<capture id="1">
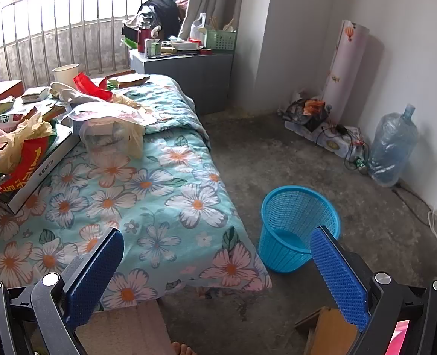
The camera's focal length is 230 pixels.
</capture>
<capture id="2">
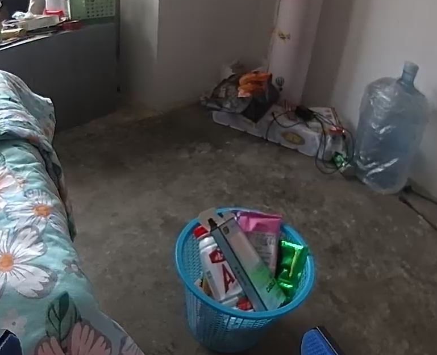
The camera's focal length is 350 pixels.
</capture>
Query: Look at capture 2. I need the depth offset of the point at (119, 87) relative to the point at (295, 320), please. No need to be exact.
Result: 809mm
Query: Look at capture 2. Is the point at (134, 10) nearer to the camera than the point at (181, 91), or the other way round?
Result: the point at (134, 10)
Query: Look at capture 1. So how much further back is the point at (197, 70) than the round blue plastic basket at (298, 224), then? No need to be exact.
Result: 422mm
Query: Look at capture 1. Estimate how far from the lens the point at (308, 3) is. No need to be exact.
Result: 1108mm
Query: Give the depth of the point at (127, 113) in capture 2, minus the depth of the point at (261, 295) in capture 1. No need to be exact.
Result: 774mm
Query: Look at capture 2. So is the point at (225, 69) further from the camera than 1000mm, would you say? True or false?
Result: true
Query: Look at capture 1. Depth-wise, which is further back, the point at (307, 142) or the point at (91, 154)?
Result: the point at (307, 142)
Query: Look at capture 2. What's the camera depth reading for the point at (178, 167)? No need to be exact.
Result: 1168mm
